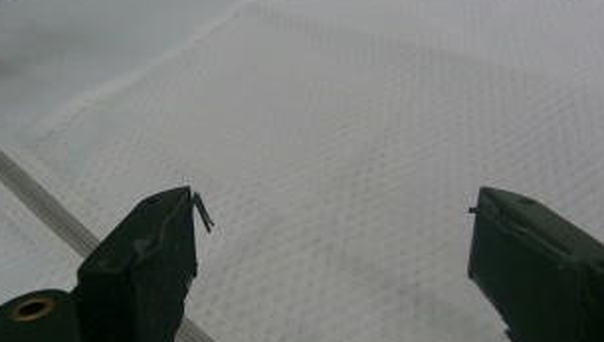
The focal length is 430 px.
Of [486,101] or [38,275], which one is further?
[486,101]

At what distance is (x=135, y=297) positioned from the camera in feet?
0.224

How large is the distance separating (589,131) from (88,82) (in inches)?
13.24

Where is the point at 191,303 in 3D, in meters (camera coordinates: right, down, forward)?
(-0.051, 0.061, 0.193)

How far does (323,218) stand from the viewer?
221 millimetres

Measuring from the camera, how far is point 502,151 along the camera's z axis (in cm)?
24.0

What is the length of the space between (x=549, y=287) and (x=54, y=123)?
0.312 metres

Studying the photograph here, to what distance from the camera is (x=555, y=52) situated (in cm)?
29.6

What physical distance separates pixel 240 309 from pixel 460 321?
0.095 metres

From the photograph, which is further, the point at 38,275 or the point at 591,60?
the point at 591,60

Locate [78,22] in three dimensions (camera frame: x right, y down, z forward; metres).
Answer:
(-0.202, -0.134, 0.390)

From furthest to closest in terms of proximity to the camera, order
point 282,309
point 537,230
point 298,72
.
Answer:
point 298,72
point 282,309
point 537,230

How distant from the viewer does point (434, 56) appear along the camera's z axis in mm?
305

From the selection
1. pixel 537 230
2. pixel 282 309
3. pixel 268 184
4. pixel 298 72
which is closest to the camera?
pixel 537 230

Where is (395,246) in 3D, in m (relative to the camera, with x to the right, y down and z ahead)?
(0.045, 0.036, 0.207)

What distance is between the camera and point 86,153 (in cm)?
27.0

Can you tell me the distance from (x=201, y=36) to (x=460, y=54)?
0.660 ft

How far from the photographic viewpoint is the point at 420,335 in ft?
0.582

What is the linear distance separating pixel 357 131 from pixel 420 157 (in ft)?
0.136

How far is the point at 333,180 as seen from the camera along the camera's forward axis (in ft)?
0.780

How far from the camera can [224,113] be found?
28.4 centimetres

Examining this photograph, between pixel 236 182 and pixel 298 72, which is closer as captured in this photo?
pixel 236 182

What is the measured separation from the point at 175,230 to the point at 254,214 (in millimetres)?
139
